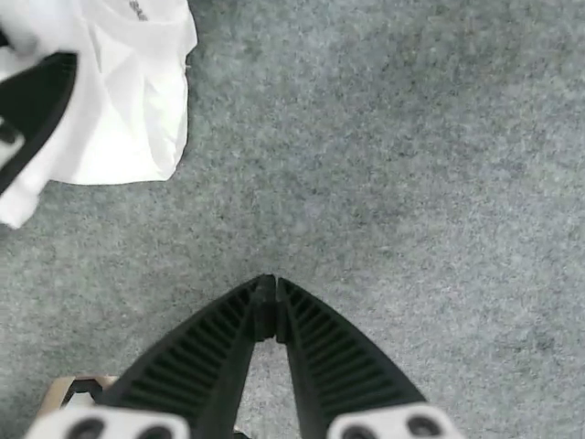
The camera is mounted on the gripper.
Find out if pixel (35, 358) is farther than 11 centimetres from the camera
Yes.
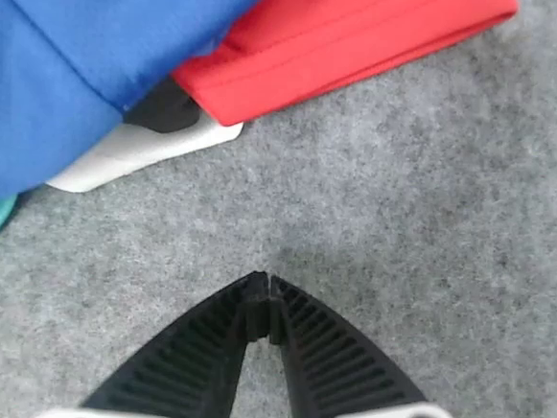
Find out if pixel (110, 170) is farther than 30 centimetres from the camera
No.
